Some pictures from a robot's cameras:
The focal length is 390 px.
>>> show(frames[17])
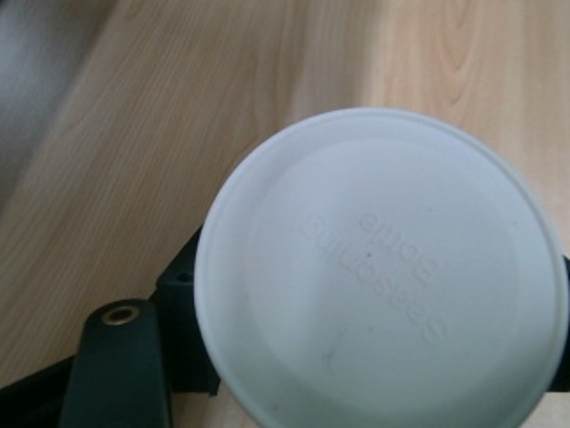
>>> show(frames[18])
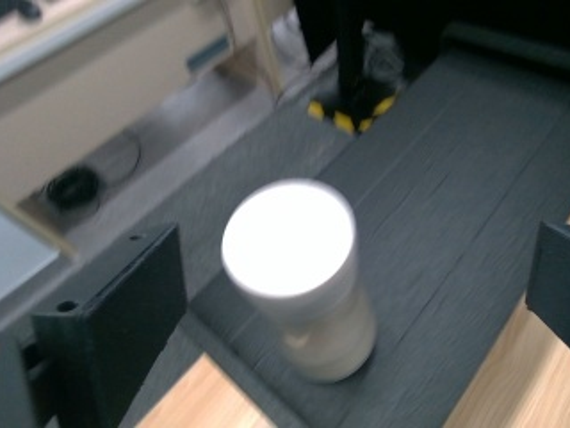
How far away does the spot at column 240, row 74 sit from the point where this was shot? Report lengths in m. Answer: 2.451 meters
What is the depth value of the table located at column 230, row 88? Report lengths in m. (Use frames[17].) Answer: 0.269 meters
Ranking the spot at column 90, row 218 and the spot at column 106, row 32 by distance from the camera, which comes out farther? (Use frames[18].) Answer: the spot at column 90, row 218
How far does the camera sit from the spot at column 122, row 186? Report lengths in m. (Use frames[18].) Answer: 2.171 meters
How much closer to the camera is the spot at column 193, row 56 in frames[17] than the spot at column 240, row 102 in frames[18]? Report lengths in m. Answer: 2.138 meters
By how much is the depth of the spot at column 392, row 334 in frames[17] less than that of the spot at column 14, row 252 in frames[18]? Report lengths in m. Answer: 1.700 meters
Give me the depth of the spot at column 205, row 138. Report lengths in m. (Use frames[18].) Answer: 2.279 meters
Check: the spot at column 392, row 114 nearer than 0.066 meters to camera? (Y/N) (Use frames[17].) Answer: N
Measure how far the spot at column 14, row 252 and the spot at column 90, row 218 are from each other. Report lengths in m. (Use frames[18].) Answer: 0.378 meters
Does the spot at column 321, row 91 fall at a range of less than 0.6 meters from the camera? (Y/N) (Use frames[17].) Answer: Y
